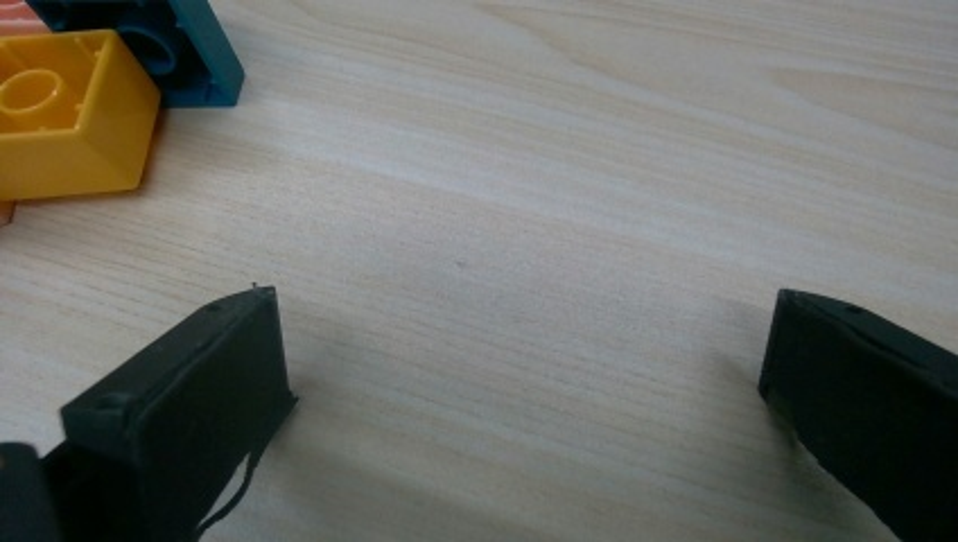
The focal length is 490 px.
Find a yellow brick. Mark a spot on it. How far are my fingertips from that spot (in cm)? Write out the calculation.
Where the fingertips would meet: at (517, 299), depth ≈ 11.2 cm
Yellow brick: at (66, 111), depth ≈ 10.4 cm
Forward = object depth - fingertip depth = 10.4 - 11.2 = -0.8 cm
Right of the fingertips ≈ -9.7 cm
Down from the fingertips ≈ -4.0 cm
Total distance = √(forward² + right² + down²) = √((-0.8)² + (-9.7)² + (-4.0)²) = 10.5 cm
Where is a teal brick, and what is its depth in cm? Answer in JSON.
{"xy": [188, 50], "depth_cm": 12.2}
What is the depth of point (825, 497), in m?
0.09
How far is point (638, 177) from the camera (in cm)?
12.0
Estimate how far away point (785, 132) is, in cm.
12.7
